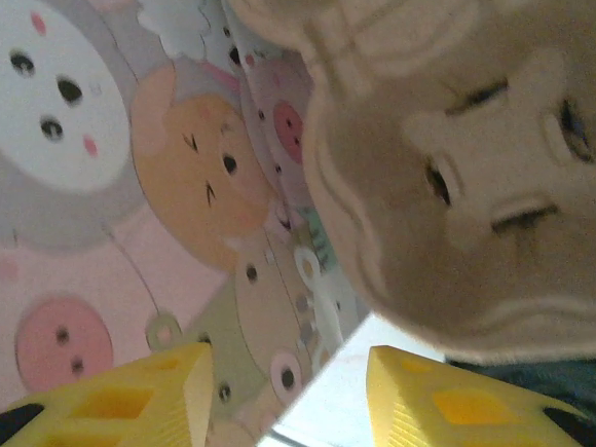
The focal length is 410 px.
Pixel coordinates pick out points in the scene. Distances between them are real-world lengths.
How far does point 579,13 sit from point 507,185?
0.194 feet

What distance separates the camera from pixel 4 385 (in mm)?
80

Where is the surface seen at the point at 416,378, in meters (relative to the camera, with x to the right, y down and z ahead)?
(0.022, 0.028, 0.075)

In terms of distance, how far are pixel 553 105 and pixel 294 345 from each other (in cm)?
12.2

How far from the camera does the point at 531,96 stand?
0.130 m

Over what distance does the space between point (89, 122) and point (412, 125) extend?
10.9 cm

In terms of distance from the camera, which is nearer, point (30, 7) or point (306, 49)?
point (30, 7)

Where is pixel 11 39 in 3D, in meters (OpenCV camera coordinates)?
(-0.068, -0.044, 0.093)

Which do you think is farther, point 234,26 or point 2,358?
point 234,26

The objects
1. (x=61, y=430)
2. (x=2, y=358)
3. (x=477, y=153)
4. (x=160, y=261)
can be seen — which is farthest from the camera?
(x=477, y=153)

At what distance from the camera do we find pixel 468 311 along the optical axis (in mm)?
133

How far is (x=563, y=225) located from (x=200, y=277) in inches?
4.65

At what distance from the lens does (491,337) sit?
124 mm

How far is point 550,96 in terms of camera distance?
12.7 cm

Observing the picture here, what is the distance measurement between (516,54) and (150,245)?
0.122 meters

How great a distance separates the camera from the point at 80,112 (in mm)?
104

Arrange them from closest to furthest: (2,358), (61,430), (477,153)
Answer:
(61,430) < (2,358) < (477,153)

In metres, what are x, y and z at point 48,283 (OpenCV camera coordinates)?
(-0.057, 0.014, 0.090)

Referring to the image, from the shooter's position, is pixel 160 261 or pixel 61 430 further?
pixel 160 261

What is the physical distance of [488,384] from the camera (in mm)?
72

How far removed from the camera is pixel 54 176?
0.095m

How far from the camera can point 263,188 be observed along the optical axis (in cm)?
15.9

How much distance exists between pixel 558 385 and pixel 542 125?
94 mm
